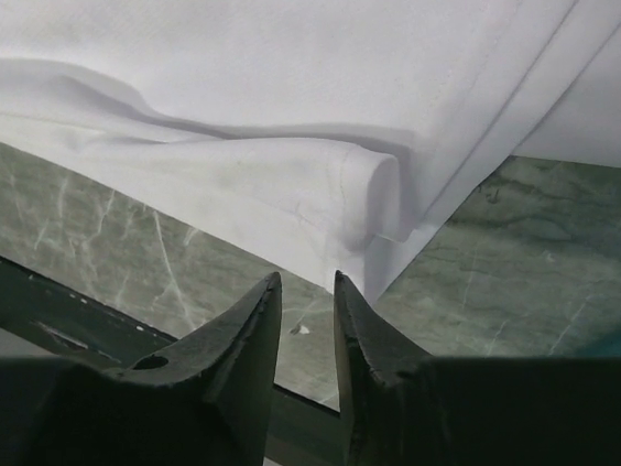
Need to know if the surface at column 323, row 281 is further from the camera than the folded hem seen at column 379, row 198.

Yes

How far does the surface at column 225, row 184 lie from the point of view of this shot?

It's roughly 19.2 cm from the lens.

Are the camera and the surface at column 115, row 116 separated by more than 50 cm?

No

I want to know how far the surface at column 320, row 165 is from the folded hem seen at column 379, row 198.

Straight line: 2.3 cm.

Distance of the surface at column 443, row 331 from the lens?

Depth: 20.4 cm.

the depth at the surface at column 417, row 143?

15.2 cm from the camera.

